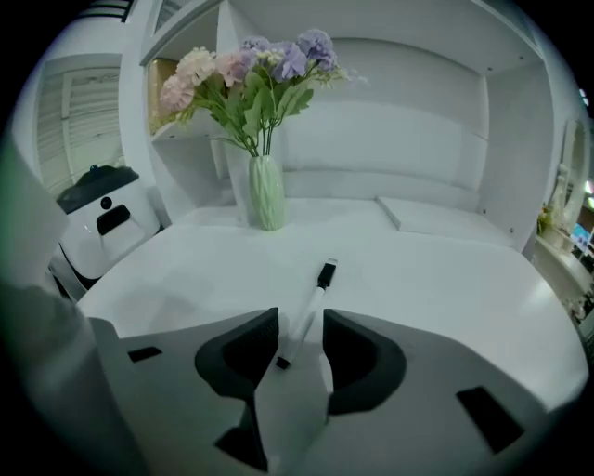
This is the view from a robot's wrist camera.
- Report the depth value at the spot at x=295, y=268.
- 17.7cm.
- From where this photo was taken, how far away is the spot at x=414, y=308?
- 11.2cm.
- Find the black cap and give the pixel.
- x=327, y=275
